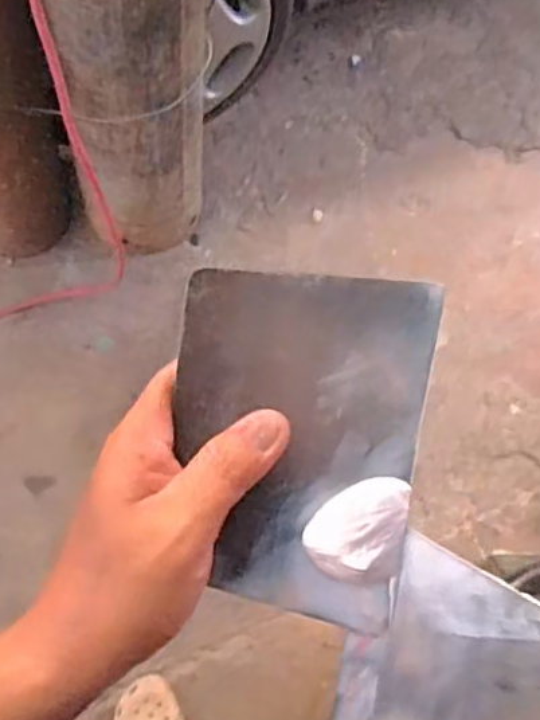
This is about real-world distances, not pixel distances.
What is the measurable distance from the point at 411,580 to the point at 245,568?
6.6 cm

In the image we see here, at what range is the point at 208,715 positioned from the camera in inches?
52.75

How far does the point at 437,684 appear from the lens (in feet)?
1.036

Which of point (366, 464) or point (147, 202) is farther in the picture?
point (147, 202)

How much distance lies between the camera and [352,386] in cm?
30.3

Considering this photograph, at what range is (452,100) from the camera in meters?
1.916

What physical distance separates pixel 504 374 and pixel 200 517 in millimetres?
1438

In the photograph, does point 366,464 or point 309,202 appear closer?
point 366,464

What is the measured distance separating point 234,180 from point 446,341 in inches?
23.61

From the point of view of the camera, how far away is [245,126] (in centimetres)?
176.9

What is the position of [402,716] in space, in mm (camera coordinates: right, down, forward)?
(52, 141, 326)

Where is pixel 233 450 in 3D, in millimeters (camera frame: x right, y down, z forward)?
(-15, 33, 296)

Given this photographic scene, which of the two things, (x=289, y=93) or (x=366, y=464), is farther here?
(x=289, y=93)

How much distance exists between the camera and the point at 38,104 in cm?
119.4

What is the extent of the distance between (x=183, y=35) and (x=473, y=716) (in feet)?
3.440

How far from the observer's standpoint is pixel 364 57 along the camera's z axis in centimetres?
194.4

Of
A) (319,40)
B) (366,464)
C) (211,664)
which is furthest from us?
(319,40)

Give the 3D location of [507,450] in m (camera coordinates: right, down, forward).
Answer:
(0.466, 0.172, 1.579)

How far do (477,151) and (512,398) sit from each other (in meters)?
0.611

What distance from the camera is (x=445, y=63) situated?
1968 millimetres

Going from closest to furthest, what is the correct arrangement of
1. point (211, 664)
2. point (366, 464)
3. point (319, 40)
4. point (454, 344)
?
1. point (366, 464)
2. point (211, 664)
3. point (454, 344)
4. point (319, 40)

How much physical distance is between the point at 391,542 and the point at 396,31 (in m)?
1.919

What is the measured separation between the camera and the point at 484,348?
5.443ft
